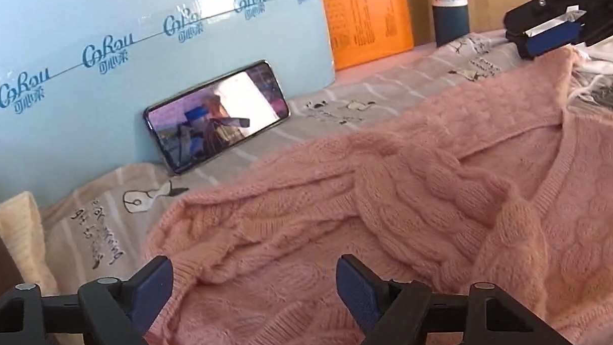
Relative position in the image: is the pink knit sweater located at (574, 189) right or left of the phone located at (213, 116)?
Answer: Right
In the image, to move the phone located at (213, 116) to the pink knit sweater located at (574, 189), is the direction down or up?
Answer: Down
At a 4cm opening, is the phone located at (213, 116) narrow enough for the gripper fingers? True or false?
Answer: False
